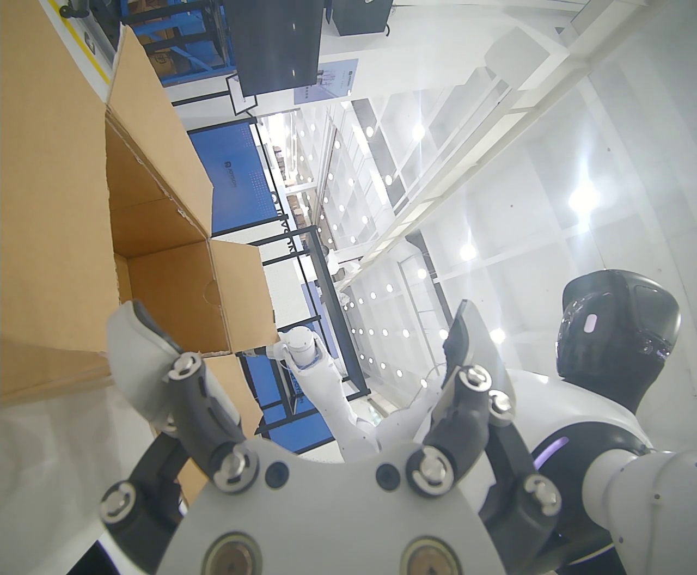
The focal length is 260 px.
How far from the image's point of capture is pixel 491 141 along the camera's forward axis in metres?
4.686

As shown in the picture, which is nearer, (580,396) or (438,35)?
(580,396)

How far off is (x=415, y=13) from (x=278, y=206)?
10.028 feet

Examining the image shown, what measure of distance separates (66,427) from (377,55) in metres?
4.287

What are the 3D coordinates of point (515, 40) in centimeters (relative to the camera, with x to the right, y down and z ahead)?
(267.3, -368.8, 345.4)

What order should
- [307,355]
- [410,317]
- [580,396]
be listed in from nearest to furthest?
[580,396] → [307,355] → [410,317]

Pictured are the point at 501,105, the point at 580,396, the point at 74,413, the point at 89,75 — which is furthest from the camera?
the point at 501,105

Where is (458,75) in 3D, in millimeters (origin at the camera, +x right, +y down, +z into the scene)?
(1939, -3351, 3839)

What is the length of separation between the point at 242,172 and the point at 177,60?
1.275 m

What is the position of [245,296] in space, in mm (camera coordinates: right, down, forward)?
(-181, 9, 537)

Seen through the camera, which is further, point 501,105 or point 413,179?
point 413,179

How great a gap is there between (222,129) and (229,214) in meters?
1.227

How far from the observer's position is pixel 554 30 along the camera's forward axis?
133.26 inches

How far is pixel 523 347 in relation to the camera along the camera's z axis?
16.815 feet

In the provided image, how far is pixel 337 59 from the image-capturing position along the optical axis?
2.968 meters

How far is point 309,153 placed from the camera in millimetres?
5273

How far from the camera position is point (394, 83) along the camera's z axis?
11.898 feet

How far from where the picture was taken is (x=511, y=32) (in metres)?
3.454

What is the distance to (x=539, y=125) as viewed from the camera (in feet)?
14.455

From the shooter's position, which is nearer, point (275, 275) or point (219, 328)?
point (219, 328)

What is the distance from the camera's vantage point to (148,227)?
416 mm

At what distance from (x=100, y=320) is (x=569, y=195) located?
6.196 metres

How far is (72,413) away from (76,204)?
28.5cm
